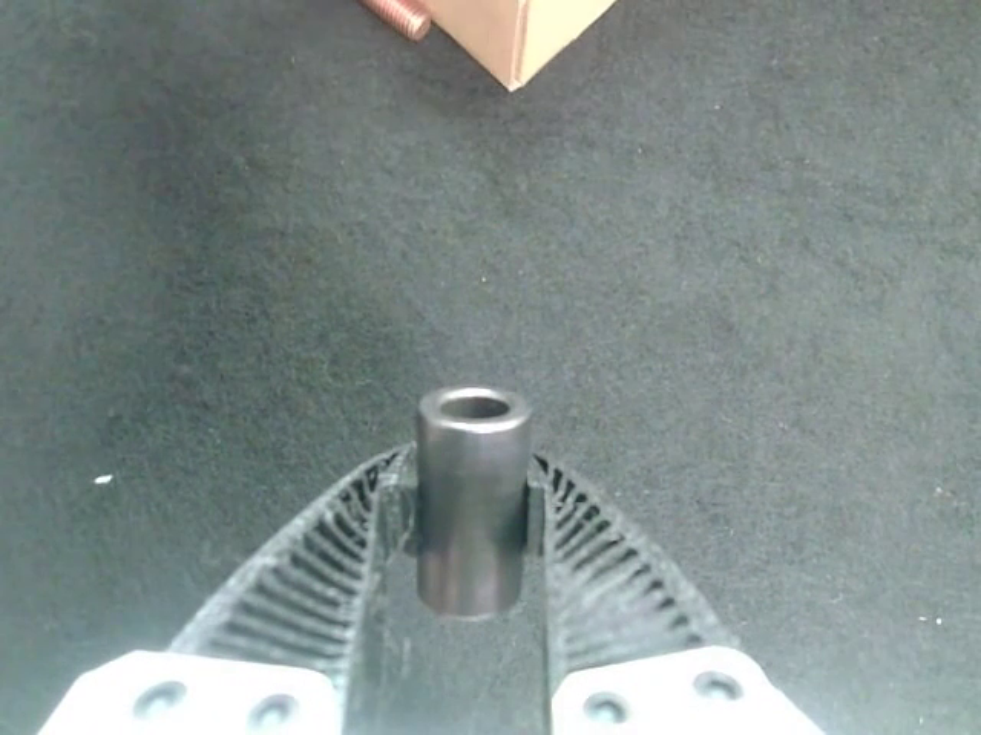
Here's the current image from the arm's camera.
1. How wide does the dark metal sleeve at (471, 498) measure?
1.8 cm
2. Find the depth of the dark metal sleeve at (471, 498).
11.5 cm
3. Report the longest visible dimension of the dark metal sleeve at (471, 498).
4.0 cm
